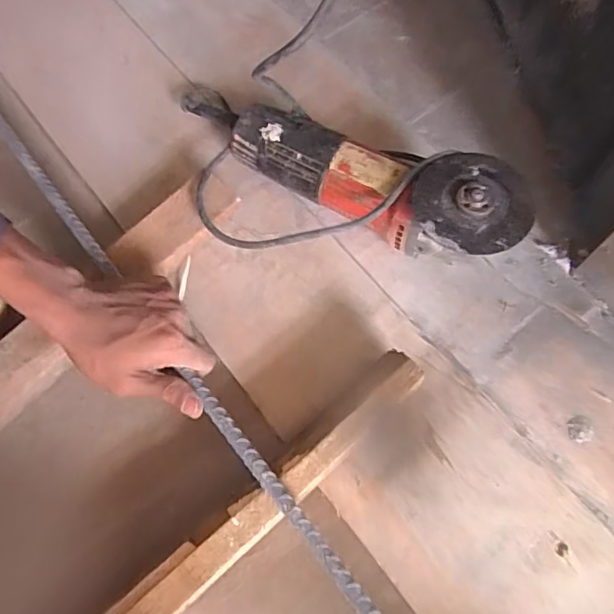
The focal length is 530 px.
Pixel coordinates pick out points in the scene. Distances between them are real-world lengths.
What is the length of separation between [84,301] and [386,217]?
239 mm

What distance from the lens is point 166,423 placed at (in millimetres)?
439

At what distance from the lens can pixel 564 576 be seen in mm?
383

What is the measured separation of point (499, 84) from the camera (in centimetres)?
57.4

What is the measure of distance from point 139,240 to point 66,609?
291mm

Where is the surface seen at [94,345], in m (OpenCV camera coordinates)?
(-0.143, 0.026, 0.358)

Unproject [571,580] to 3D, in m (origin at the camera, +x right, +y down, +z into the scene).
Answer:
(0.190, 0.196, 0.382)

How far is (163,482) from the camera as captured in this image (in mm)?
424

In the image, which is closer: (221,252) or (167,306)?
(167,306)

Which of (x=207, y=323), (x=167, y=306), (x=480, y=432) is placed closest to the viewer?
(x=167, y=306)

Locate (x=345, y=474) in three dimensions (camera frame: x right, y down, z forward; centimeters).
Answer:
(3.0, 13.1, 41.4)

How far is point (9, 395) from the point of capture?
42.8 cm

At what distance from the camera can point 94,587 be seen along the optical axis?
1.314ft

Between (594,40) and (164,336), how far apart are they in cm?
43.9

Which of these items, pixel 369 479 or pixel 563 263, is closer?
pixel 369 479

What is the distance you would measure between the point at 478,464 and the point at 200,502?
0.716 feet

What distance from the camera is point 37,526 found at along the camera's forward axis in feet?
1.404

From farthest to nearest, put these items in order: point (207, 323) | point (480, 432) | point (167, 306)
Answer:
point (207, 323), point (480, 432), point (167, 306)

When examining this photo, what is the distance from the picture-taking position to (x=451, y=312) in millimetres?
464

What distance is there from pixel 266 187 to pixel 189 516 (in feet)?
0.997

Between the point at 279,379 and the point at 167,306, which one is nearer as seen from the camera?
the point at 167,306

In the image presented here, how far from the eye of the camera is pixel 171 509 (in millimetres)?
414

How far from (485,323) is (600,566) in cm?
19.8
